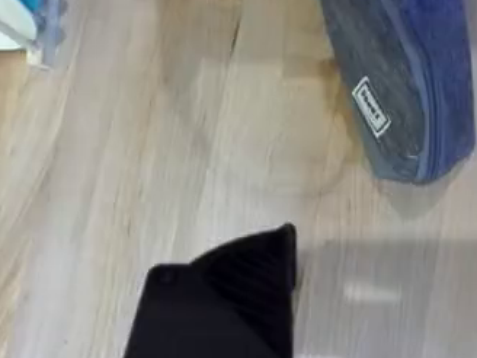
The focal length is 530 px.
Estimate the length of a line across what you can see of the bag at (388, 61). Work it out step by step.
Physical size ≈ 8.5 cm
Edges: (341, 69), (468, 48)
Size in pixels = √((468 - 341)² + (69 - 48)²) = 129 px
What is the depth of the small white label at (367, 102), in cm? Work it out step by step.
Physical size ≈ 3.8 cm
Edges: (358, 83), (383, 132)
Size in pixels = √((383 - 358)² + (132 - 83)²) = 55 px
Depth = focal length · physical size / size in pixels = 530 · 3.8 / 55 = 36.6 cm
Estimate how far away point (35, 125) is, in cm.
45.1
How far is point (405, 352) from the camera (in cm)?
36.9
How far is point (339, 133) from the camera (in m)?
0.401
